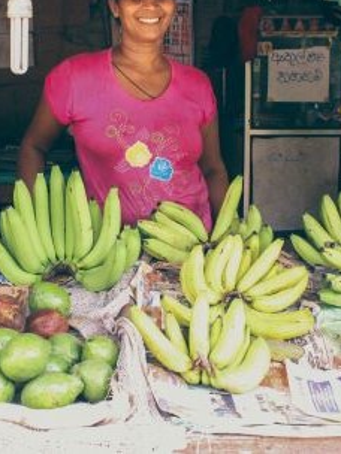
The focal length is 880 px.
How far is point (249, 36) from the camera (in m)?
5.855
